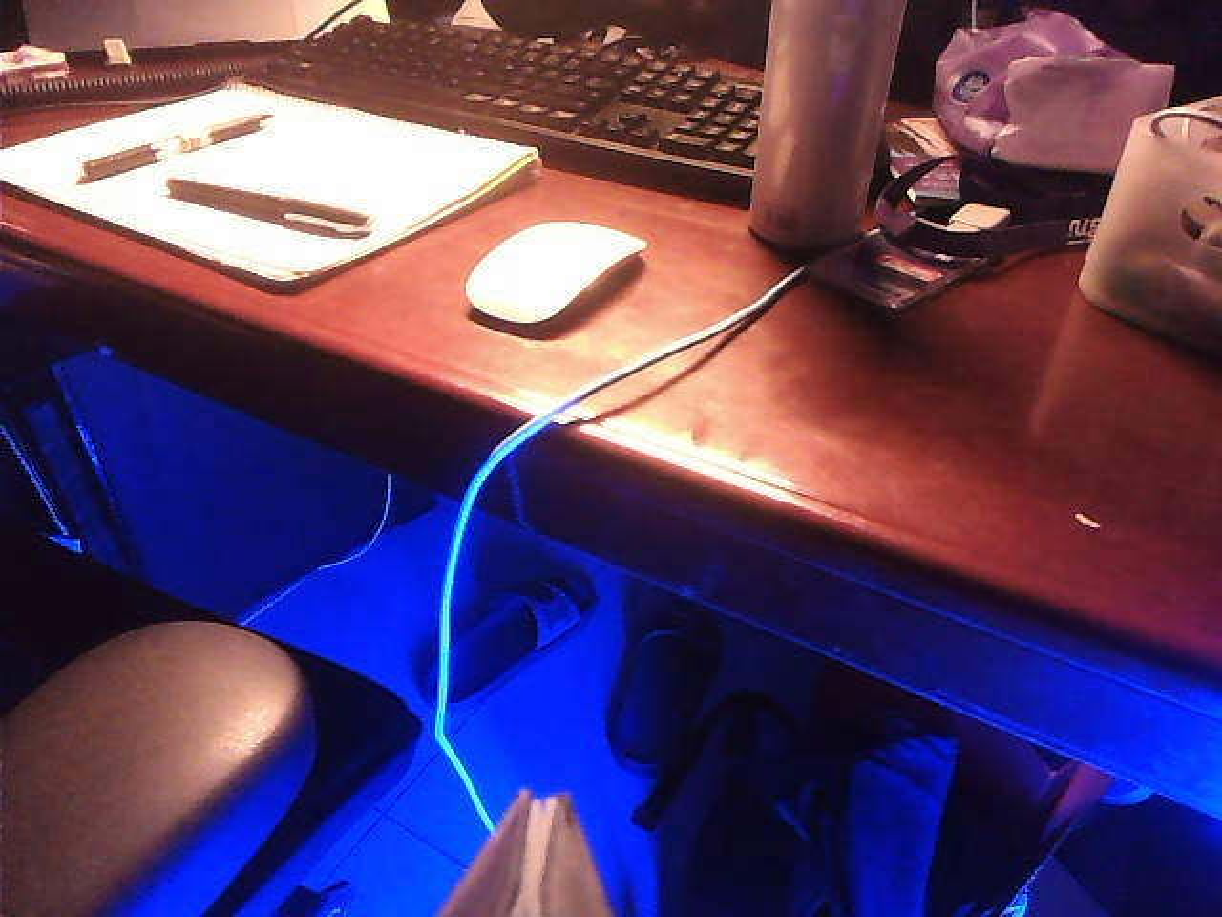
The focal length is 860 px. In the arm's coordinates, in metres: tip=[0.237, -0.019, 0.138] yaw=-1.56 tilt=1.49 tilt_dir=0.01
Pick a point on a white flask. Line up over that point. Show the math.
White flask: pixel (829, 62)
Where the gripper would land: below the image
Gap right in the image ≈ 0.108 m
Gap up in the image ≈ 0.417 m
Image right, in the arm's axes = (cos(yaw), sin(yaw)) = (cos(-1.56), sin(-1.56)) = (0.011, -1.000)
Image up, in the arm's axes = (-sin(yaw), cos(yaw)) = (1.000, 0.011)
Move = gap right × image right + gap up × image up = 0.108 × (0.011, -1.000) + 0.417 × (1.000, 0.011) = (0.418, -0.103) m
Target = tip + move = (0.237, -0.019) + (0.418, -0.103) = (0.655, -0.122) m
Distance to move = √(0.418² + (-0.103)²) = 0.431 m
Lined up before the move (within 0.02 m)? 0.431 ≥ 0.02, so no
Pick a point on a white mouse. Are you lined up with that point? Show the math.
White mouse: pixel (548, 262)
Where the gripper would land: below the image
Gap right in the image ≈ -0.034 m
Gap up in the image ≈ 0.371 m
Image right, in the arm's axes = (cos(yaw), sin(yaw)) = (cos(-1.56), sin(-1.56)) = (0.011, -1.000)
Image up, in the arm's axes = (-sin(yaw), cos(yaw)) = (1.000, 0.011)
Move = gap right × image right + gap up × image up = -0.034 × (0.011, -1.000) + 0.371 × (1.000, 0.011) = (0.371, 0.038) m
Target = tip + move = (0.237, -0.019) + (0.371, 0.038) = (0.608, 0.019) m
Distance to move = √(0.371² + 0.038²) = 0.373 m
Lined up (within 0.02 m)? 0.373 ≥ 0.02, so no
